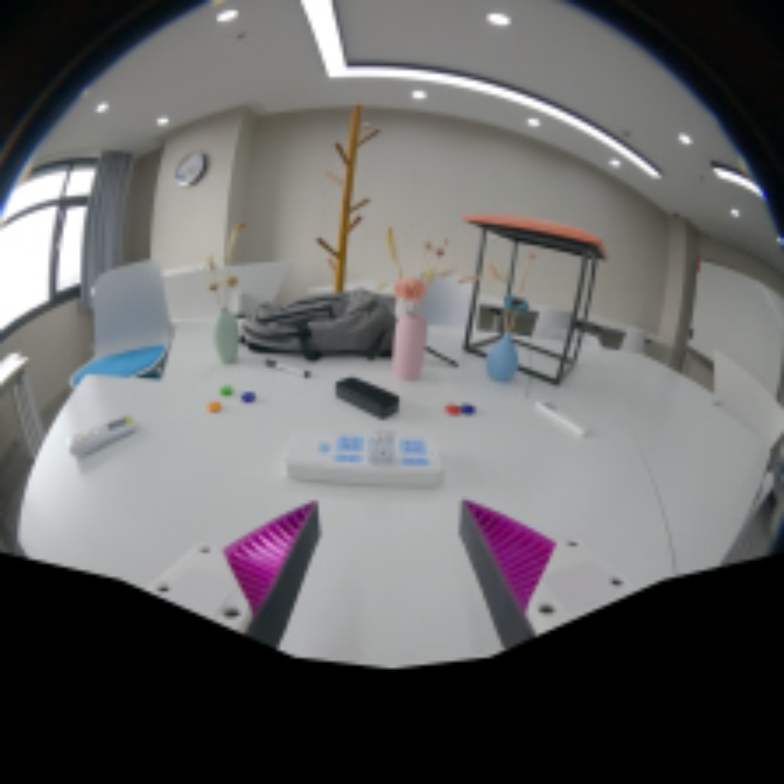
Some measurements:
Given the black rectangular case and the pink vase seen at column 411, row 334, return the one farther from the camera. The pink vase is deeper.
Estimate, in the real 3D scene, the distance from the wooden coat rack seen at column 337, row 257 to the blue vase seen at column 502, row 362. That's roughly 922 mm.
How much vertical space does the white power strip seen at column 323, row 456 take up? It stands 36 mm high.
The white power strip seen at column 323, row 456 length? I'd say 206 mm.
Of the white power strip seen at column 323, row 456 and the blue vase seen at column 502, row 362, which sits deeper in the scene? The blue vase is deeper.
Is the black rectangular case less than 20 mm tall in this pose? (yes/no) no
